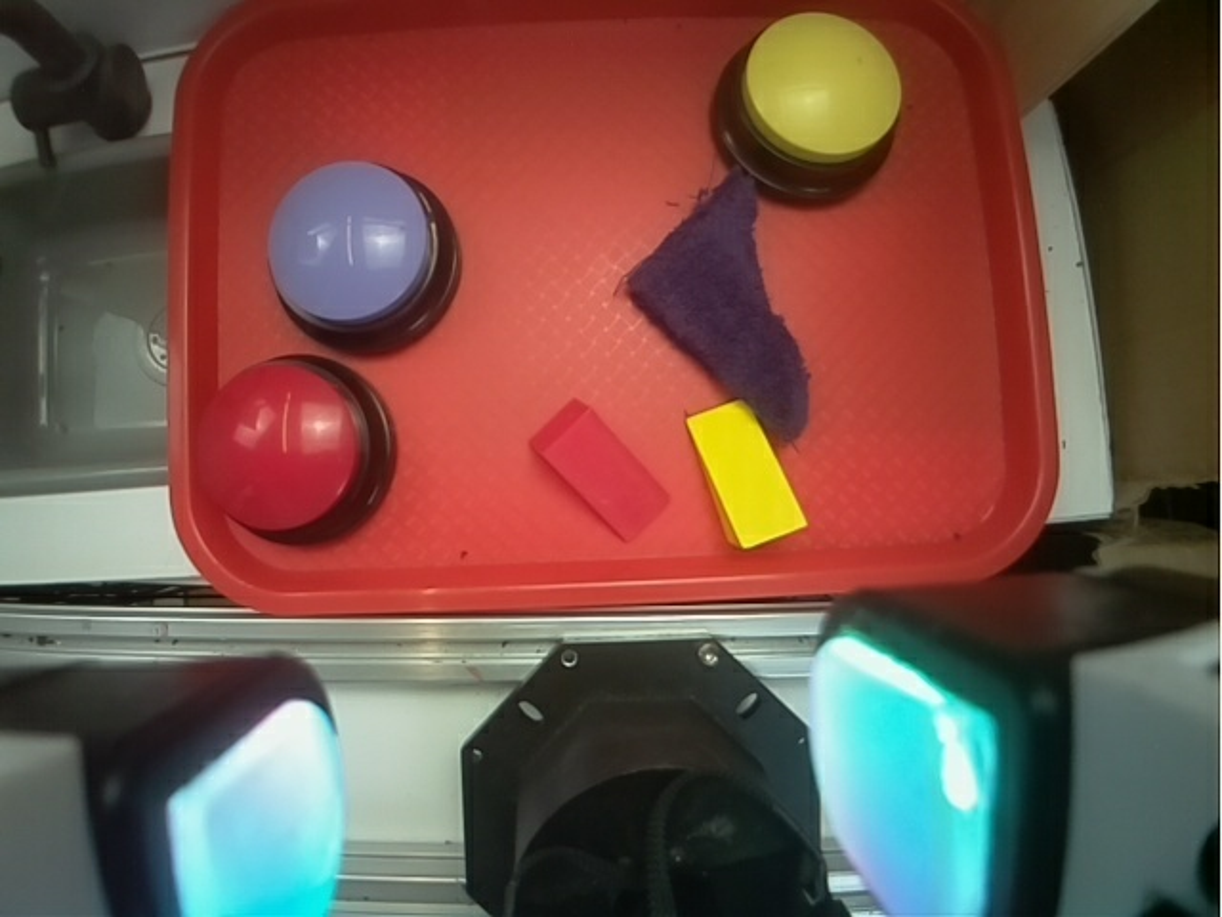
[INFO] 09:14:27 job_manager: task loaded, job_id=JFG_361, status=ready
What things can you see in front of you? Tray, round buttons, blocks, cloth, sink and tap
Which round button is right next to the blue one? The red button
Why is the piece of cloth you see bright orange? The cloth isn't orange; it is dark purple.
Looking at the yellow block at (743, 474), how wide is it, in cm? around 3 cm
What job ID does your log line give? The job ID in the log is JFG_361.
